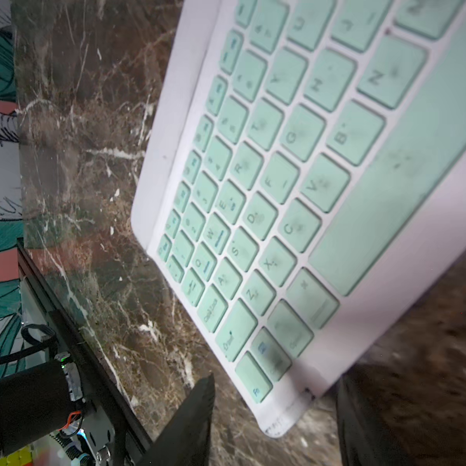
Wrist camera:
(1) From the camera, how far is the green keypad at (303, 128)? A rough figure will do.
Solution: It's 93 millimeters away.
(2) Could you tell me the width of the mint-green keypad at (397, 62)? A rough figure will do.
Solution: 14 millimeters
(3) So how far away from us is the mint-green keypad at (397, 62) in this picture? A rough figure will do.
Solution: The depth is 74 millimeters.
